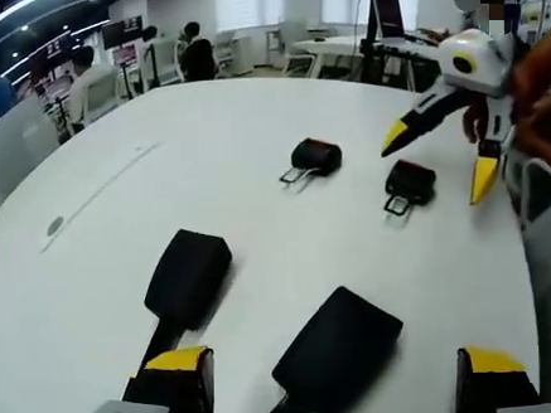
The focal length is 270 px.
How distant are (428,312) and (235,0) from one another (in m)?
5.57

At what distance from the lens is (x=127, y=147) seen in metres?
0.45

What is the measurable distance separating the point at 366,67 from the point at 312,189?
82.0 centimetres

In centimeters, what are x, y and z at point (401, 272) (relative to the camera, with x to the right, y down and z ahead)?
(9.6, 5.2, 18.6)

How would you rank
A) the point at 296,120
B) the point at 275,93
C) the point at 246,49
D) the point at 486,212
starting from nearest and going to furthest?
1. the point at 486,212
2. the point at 296,120
3. the point at 275,93
4. the point at 246,49

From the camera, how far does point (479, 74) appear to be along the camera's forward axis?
0.603 ft

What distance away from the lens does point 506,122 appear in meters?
0.18

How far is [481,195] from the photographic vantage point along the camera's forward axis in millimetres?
192

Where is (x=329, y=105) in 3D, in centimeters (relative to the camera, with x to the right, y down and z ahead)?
(9.8, -19.7, 48.2)

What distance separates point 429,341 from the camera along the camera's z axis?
0.14m

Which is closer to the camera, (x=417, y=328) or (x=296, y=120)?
(x=417, y=328)

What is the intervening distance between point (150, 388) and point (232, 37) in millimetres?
5267

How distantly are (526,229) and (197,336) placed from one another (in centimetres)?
34.1

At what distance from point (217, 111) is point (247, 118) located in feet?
0.33

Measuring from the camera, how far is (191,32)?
2.95 m

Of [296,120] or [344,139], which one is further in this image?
[296,120]

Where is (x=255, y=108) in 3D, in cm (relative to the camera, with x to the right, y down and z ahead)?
(-4.5, -19.0, 50.1)

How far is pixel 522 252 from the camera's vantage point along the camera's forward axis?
17.1cm

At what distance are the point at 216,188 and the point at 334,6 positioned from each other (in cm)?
458.7

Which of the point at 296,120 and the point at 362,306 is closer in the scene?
the point at 362,306

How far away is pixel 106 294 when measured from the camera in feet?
0.68

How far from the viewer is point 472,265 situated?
17.6 centimetres

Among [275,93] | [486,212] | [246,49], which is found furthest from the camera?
[246,49]
